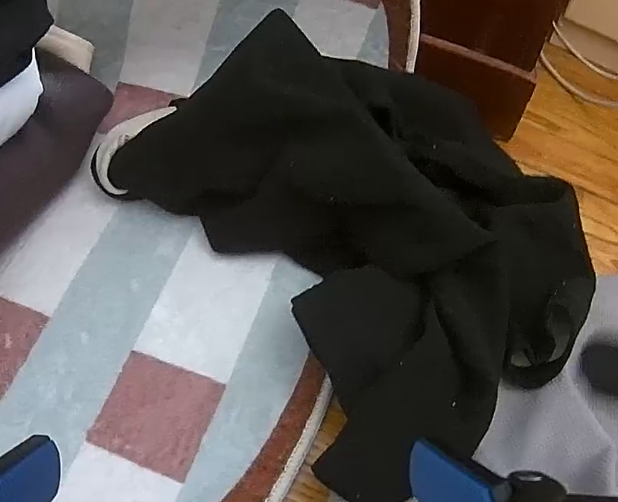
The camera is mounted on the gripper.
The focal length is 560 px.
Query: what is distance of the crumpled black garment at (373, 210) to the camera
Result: roughly 0.365 m
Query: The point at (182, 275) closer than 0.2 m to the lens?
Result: no
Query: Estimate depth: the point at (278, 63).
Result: roughly 0.366 m
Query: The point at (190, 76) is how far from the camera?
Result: roughly 0.503 m
